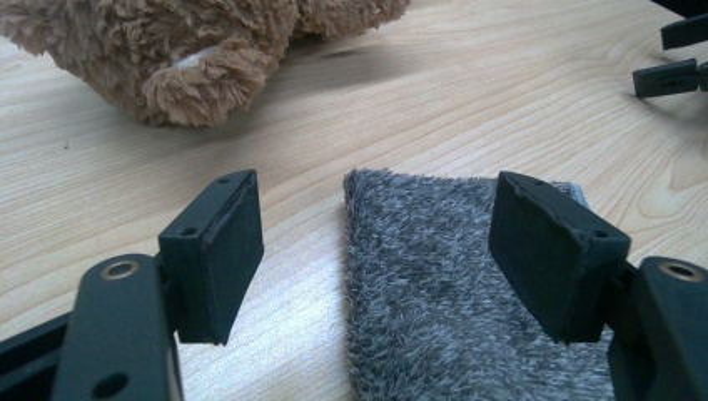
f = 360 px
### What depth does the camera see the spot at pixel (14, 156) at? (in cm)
20.2 centimeters or so.

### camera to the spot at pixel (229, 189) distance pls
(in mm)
About 94 millimeters.

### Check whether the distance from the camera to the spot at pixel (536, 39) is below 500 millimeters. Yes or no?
Yes.

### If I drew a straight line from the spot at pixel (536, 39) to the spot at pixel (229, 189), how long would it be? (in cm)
roughly 36.3 centimeters

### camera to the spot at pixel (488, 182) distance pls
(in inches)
Estimated at 8.4 inches.

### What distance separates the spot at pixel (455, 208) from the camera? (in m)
Around 0.197 meters.

